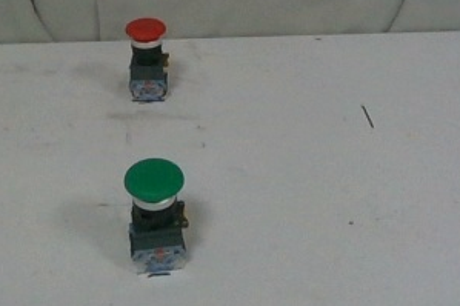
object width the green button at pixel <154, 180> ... 3.8 cm
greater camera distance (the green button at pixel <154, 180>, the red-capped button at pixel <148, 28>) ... the red-capped button
